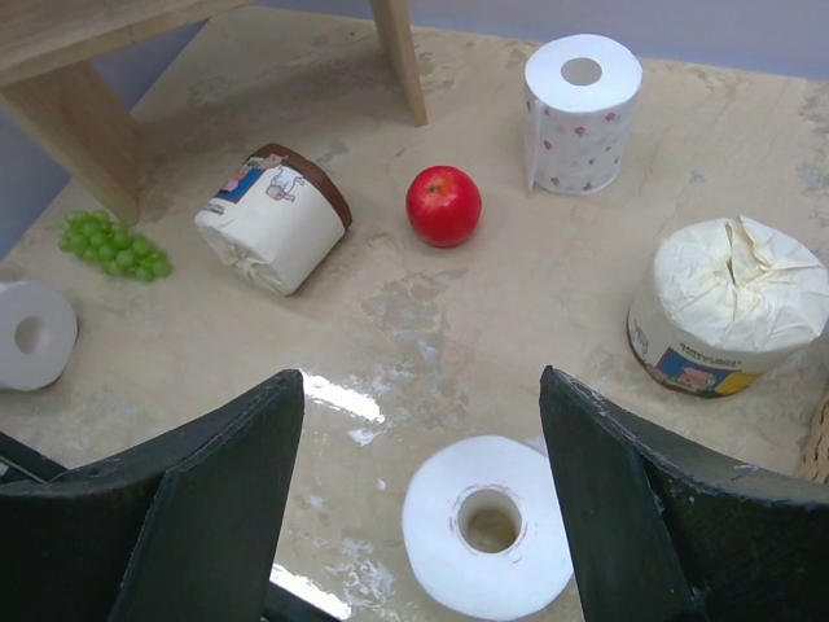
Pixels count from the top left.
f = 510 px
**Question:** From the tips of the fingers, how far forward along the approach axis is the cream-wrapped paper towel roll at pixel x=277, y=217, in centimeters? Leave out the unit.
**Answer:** 29.6

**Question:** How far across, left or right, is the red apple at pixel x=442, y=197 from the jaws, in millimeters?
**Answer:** right: 18

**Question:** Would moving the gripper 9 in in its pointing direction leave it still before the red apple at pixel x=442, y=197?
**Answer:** Yep.

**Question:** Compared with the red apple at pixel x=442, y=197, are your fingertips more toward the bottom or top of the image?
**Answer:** Bottom.

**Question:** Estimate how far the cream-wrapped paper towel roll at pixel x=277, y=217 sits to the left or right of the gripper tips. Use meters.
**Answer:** left: 0.137

